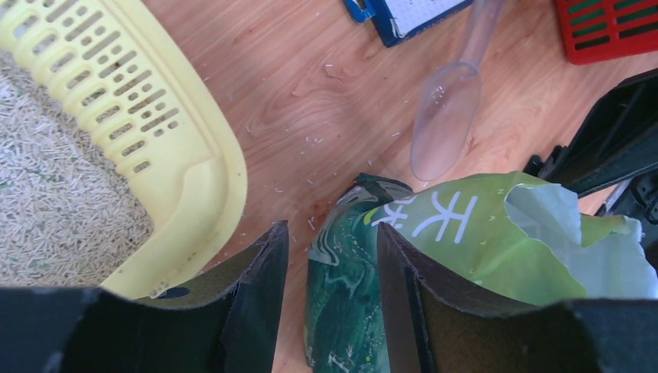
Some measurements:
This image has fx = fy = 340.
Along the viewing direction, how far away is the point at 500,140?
398 mm
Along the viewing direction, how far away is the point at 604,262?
147 mm
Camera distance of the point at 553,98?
421 mm
